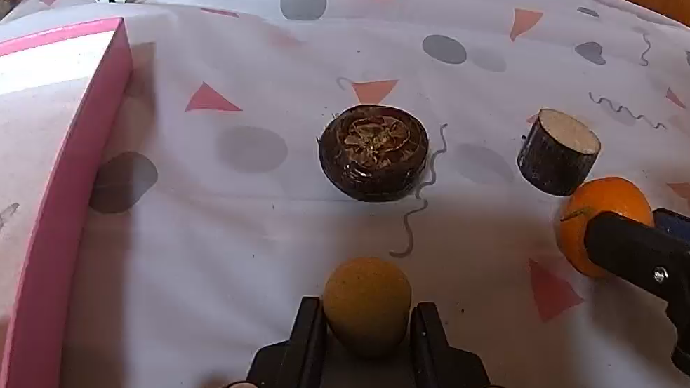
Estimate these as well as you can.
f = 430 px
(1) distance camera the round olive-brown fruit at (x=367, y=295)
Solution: 10.8 cm.
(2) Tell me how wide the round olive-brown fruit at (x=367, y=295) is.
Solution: 2.3 cm.
